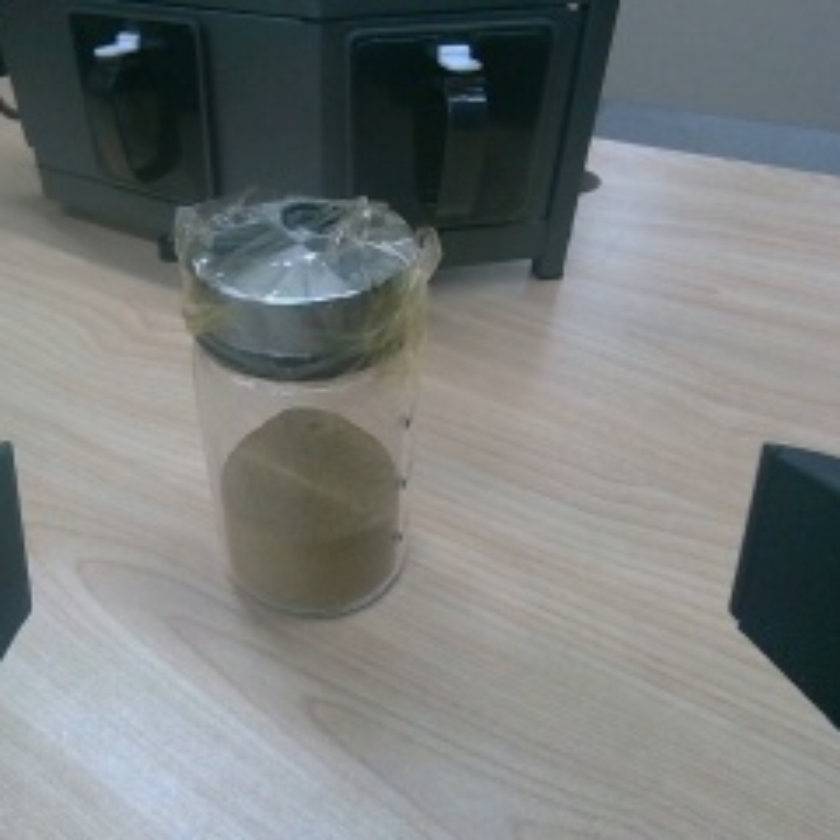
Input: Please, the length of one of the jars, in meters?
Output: 0.123
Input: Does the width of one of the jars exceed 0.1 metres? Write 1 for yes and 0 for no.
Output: 0
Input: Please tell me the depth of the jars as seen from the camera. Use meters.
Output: 0.211
